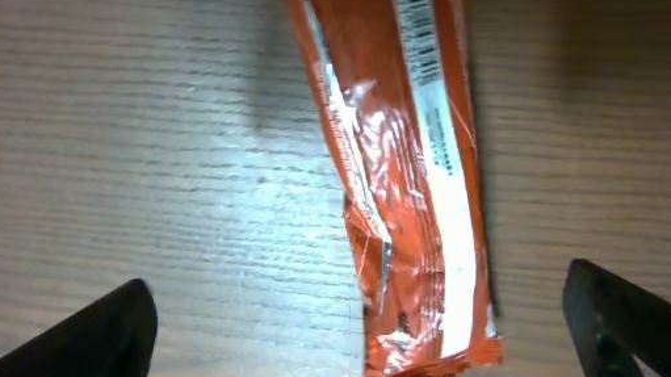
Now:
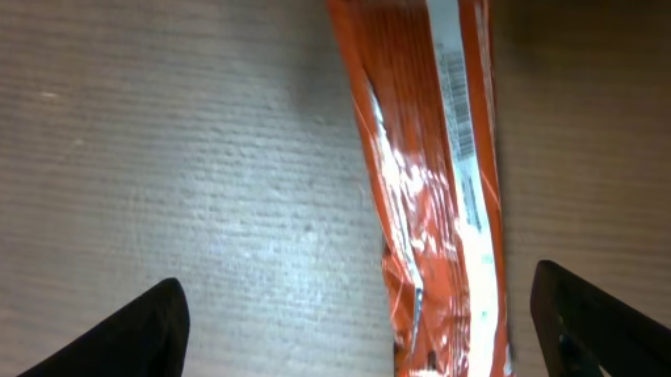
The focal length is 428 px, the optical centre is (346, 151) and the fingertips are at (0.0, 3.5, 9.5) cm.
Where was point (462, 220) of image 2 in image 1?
[428, 159]
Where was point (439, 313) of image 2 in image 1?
[409, 269]
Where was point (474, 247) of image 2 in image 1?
[444, 192]
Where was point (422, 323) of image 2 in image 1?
[391, 282]
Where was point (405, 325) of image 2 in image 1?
[372, 284]
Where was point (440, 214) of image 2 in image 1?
[402, 154]
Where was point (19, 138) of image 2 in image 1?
out of view
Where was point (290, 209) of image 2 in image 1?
[239, 158]
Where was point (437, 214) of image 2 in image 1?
[399, 154]
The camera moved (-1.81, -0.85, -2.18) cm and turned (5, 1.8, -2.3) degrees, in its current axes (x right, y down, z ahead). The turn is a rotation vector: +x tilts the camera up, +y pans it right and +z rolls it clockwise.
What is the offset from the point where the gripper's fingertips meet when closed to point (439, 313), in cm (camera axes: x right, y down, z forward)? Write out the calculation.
Match in image 1: (409, 269)
Lens distortion: small
Without the rotation = (409, 269) rotated by (-5, -1.8, 2.3) degrees = (391, 312)
Disparity in x = 391 - 439 = -48 px
Pixels from centre = 391 - 346 = 45 px
Depth = (focal length * move right - pixels from centre * move ahead) / disparity = (428 * (-1.81) - 45 * (-2.18)) / (-48) = (-774.68 - (-98.1)) / (-48) = -676.58 / (-48) = 14.1 cm
Right of the camera = (x - centre x) * depth / focal length = (439 - 346) * 14.1 / 428 = 3.1 cm
Down from the camera = (y - centre y) * depth / focal length = (313 - 151) * 14.1 / 428 = 5.3 cm
Offset = (right, down, depth) - fingertips = (3.1, 5.3, 14.1) - (0.0, 3.5, 9.5) = (3.1, 1.8, 4.6) cm
Between the fingers? no
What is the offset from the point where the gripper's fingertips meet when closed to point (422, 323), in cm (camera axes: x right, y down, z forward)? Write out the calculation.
Match in image 1: (391, 282)
Lens distortion: small
Without the rotation = (391, 282) rotated by (-5, -1.8, 2.3) degrees = (372, 325)
Disparity in x = 372 - 422 = -50 px
Pixels from centre = 372 - 346 = 26 px
Depth = (focal length * move right - pixels from centre * move ahead) / disparity = (428 * (-1.81) - 26 * (-2.18)) / (-50) = (-774.68 - (-56.68)) / (-50) = -718 / (-50) = 14.4 cm
Right of the camera = (x - centre x) * depth / focal length = (422 - 346) * 14.4 / 428 = 2.6 cm
Down from the camera = (y - centre y) * depth / focal length = (323 - 151) * 14.4 / 428 = 5.8 cm
Offset = (right, down, depth) - fingertips = (2.6, 5.8, 14.4) - (0.0, 3.5, 9.5) = (2.6, 2.3, 4.9) cm
Between the fingers? no
